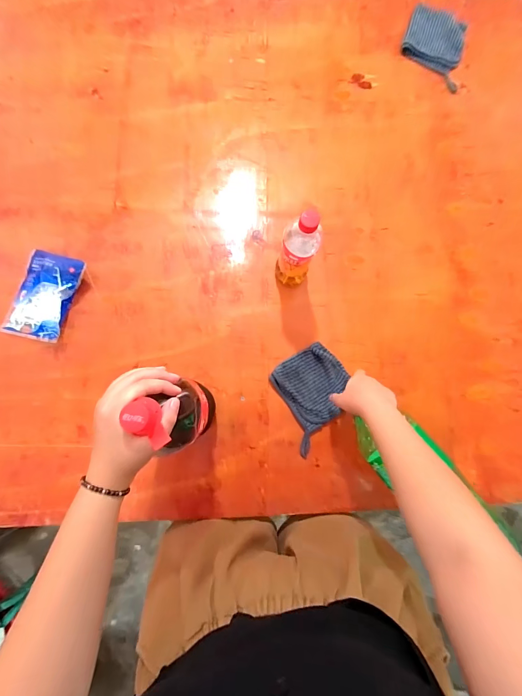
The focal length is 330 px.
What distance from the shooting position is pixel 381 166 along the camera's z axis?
28.41 inches

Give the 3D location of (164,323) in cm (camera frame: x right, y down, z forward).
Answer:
(-19.2, -4.8, 66.5)

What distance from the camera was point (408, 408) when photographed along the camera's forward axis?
2.123ft

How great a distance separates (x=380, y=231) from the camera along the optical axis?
705mm

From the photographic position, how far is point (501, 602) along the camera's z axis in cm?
25.9

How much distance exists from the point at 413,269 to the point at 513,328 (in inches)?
9.11

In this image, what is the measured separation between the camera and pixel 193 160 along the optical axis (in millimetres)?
712

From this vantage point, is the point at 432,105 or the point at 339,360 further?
the point at 432,105

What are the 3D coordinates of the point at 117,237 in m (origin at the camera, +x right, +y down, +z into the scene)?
(-0.292, -0.224, 0.679)

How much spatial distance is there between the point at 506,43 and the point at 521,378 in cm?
76.4

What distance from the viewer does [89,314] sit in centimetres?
65.3

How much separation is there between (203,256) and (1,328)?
0.401 metres

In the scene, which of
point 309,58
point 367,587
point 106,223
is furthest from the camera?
point 309,58

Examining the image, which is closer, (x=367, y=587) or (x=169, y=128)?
(x=367, y=587)

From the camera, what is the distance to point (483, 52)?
75.9cm

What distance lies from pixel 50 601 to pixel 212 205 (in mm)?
670

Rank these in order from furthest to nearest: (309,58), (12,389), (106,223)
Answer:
(309,58)
(106,223)
(12,389)

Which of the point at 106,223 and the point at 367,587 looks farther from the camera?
the point at 106,223

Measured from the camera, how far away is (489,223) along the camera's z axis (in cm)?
71.4

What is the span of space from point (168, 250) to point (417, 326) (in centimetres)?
53.1

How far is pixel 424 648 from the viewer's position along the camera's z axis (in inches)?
14.27

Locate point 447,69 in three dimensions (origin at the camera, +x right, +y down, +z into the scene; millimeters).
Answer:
(421, -629, 753)
